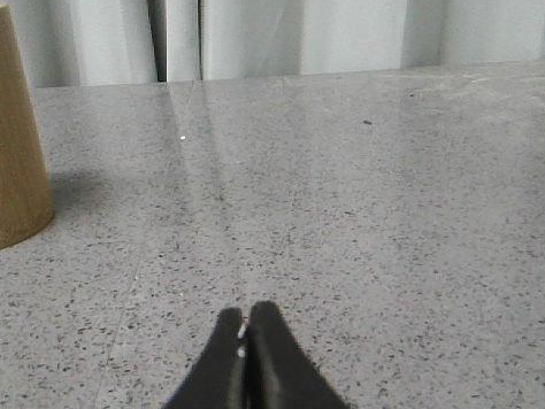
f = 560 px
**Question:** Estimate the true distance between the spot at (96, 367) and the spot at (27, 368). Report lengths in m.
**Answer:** roughly 0.029 m

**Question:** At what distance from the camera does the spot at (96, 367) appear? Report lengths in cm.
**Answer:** It's 23.3 cm away.

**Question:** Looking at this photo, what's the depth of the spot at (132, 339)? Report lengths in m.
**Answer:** I'd say 0.248 m.

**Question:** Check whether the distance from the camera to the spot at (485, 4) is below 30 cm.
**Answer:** nope

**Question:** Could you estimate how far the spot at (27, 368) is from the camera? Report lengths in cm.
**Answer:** About 23.3 cm.

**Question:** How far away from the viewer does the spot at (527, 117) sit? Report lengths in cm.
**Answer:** 49.3 cm or so.

